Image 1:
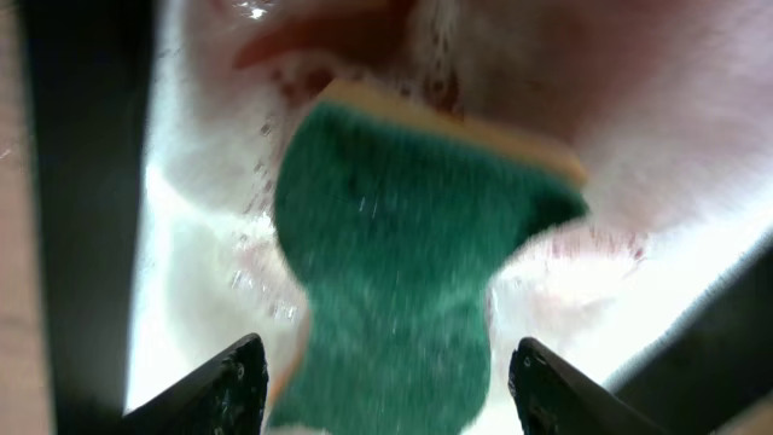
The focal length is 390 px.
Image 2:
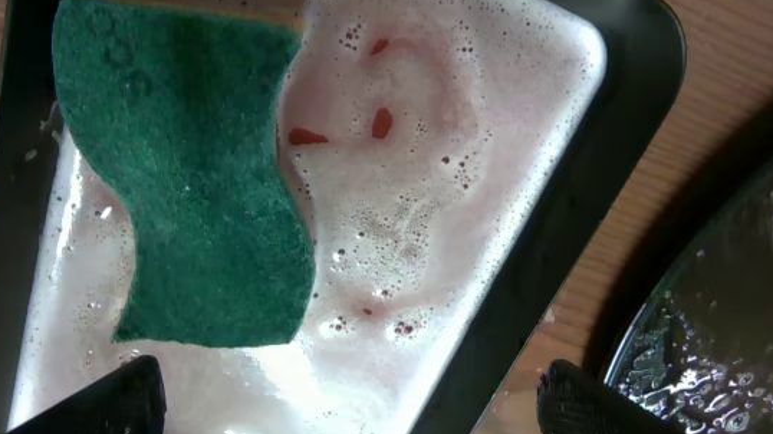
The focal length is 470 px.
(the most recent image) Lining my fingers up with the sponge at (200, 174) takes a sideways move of 4.7 cm left.
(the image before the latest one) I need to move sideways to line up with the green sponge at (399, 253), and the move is 0.4 cm right.
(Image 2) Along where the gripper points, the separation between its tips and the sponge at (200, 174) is 6.7 cm.
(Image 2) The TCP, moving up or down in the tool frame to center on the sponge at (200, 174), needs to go 2.0 cm up.
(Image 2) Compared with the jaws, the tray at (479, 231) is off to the right.
